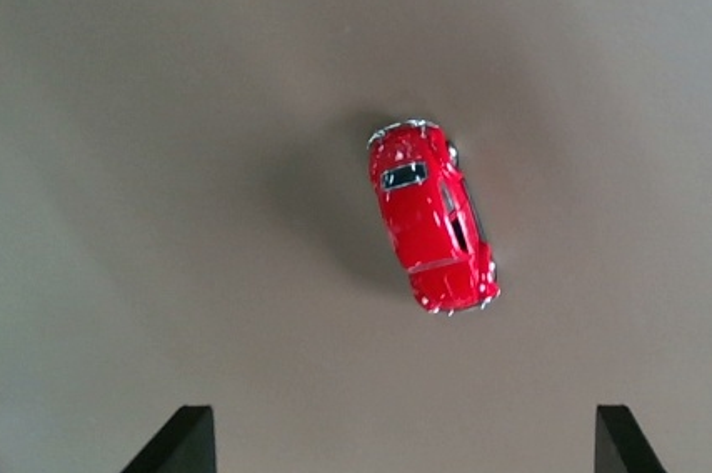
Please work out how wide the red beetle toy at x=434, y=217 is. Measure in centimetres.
Maybe 4.6 centimetres.
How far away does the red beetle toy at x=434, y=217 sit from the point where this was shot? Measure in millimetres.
316 millimetres or so.
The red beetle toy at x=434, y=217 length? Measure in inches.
Probably 4.1 inches.
